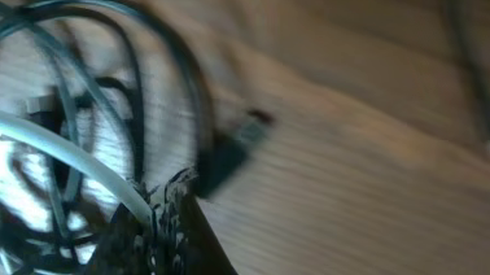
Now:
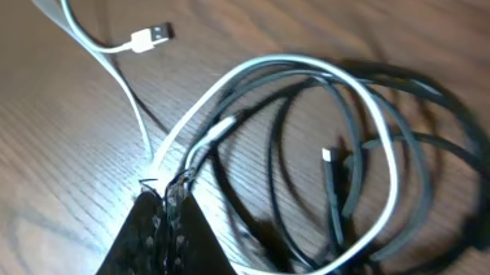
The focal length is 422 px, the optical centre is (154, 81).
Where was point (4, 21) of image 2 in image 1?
out of view
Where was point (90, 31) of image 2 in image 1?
out of view
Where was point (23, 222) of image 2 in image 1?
out of view
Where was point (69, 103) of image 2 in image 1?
out of view
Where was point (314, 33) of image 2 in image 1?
out of view
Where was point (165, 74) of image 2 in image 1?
out of view
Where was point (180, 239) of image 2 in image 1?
on the gripper
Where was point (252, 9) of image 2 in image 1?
out of view
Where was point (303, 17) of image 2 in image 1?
out of view
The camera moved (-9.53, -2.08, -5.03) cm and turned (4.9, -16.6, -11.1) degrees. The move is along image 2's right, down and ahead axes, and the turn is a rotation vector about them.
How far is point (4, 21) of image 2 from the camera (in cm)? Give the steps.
In image 1: out of view, so can't triangulate
Estimated depth: about 35.7 cm
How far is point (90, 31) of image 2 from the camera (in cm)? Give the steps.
In image 1: out of view, so can't triangulate
Estimated depth: about 32.0 cm
